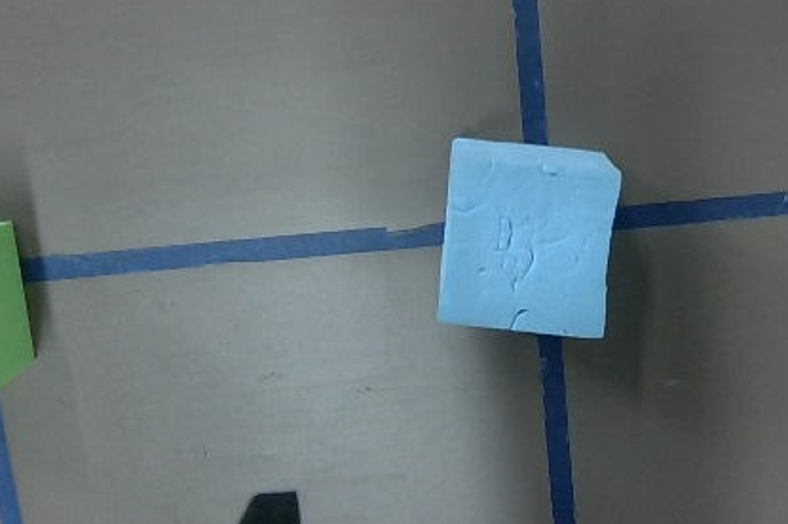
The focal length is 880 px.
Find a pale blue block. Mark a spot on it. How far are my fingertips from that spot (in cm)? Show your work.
Where the fingertips would meet: pixel (563, 506), depth: about 16.0 cm
Pale blue block: pixel (530, 207), depth: about 31.1 cm
Forward = object depth - fingertip depth = 31.1 - 16.0 = 15.1 cm
Right of the fingertips: about 0.0 cm
Down from the fingertips: about -5.1 cm
Straight-line distance = sqrt(forward^2 + right^2 + down^2) = sqrt(15.1^2 + 0.0^2 + (-5.1)^2) = 15.9 cm
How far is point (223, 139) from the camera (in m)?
0.36
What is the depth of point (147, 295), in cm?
37.7
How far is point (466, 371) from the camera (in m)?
0.38
